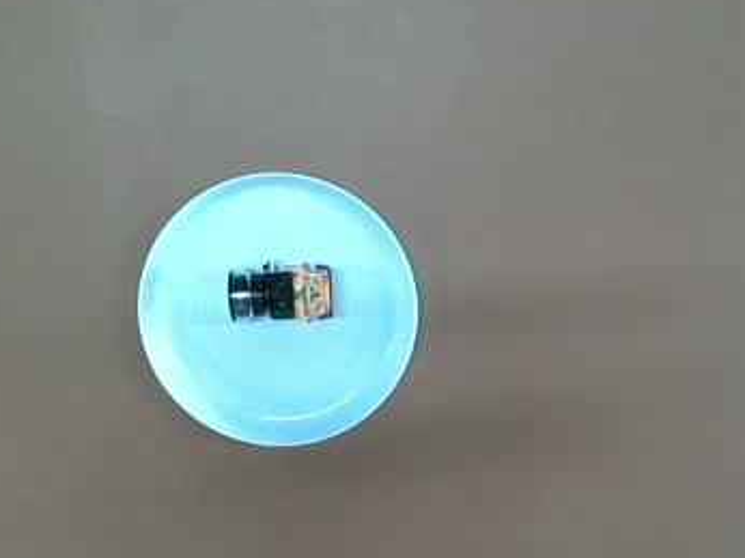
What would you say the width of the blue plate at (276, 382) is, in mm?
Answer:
Just about 185 mm.
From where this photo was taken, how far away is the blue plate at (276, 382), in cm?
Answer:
Maybe 57.9 cm.
